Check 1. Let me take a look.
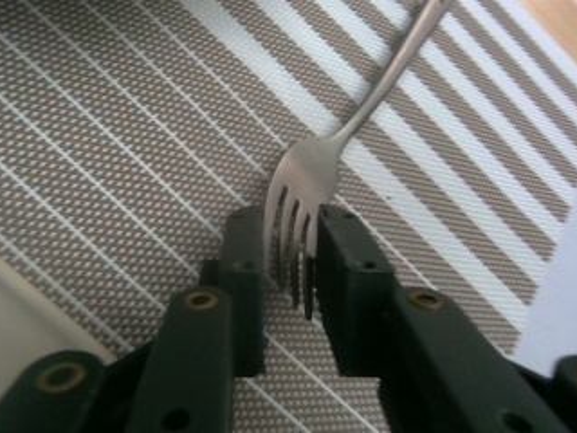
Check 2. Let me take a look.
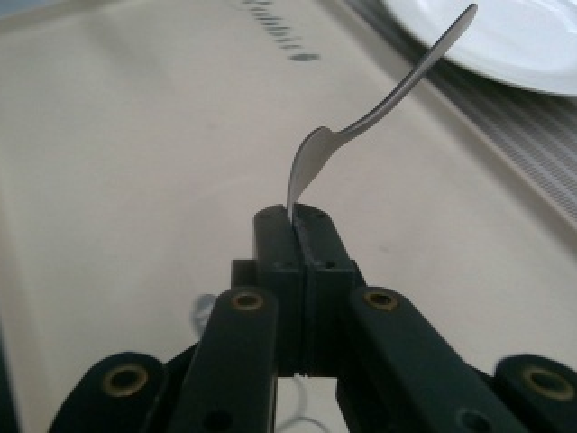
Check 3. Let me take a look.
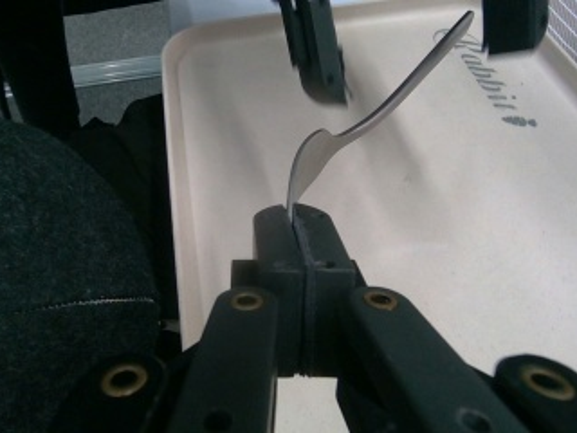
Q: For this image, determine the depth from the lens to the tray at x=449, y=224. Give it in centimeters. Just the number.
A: 21.8
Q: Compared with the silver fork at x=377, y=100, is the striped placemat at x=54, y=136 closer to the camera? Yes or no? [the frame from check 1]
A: Yes
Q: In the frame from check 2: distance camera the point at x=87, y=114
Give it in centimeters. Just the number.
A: 23.5
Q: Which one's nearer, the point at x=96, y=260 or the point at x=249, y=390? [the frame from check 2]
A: point at x=249, y=390
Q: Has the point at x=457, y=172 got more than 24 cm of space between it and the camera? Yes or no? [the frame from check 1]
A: No
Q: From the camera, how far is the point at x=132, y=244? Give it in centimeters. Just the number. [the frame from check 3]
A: 22.1
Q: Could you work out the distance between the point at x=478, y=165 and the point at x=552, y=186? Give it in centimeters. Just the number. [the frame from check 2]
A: 4.3
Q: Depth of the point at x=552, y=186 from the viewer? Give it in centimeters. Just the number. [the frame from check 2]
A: 23.9
